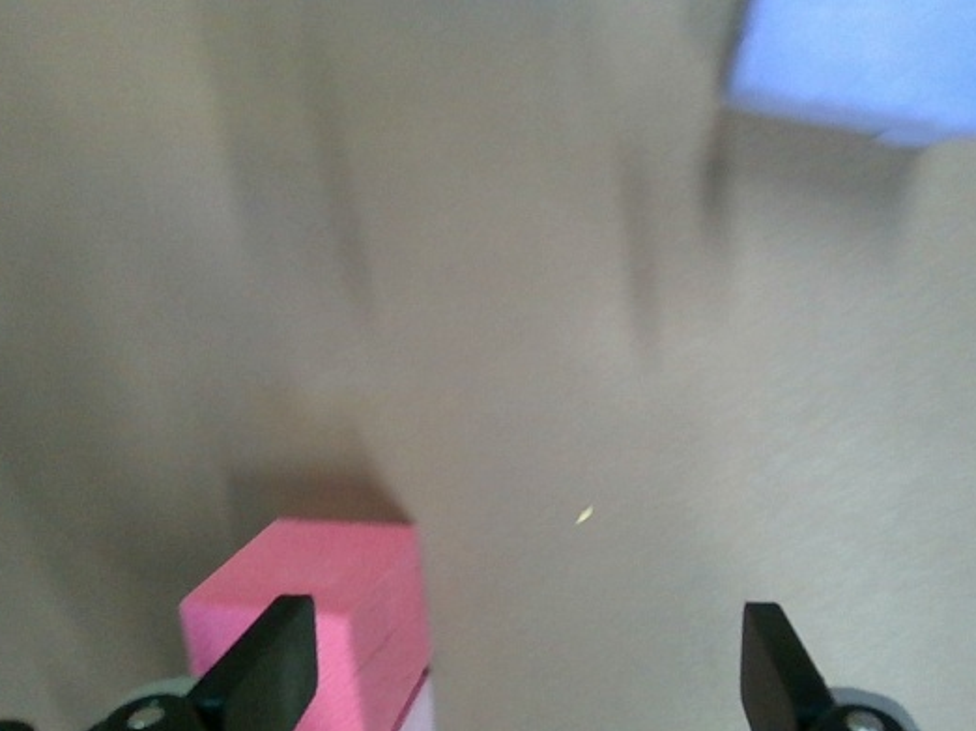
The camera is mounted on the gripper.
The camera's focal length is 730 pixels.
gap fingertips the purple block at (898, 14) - 16.0 cm
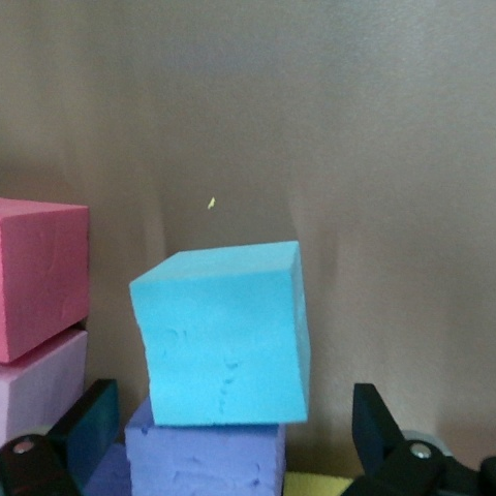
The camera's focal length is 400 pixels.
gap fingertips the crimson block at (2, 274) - 10.5 cm
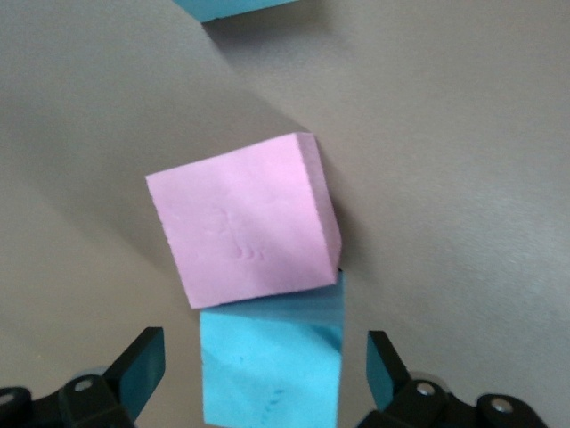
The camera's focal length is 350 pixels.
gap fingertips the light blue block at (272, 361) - 1.8 cm
